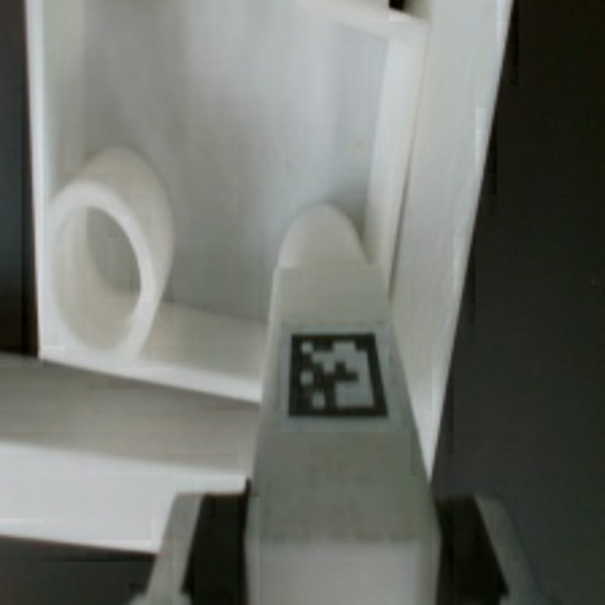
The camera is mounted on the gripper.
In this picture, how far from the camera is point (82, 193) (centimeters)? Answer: 12.2cm or so.
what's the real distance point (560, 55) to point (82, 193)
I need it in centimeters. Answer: approx 15.4cm
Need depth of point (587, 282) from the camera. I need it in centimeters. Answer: The camera is 16.5cm from point (587, 282).
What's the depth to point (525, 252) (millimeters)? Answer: Somewhere near 160mm.
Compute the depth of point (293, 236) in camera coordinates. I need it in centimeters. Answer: I'd say 14.6cm.
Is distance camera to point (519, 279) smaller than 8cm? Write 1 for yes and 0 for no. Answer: 0
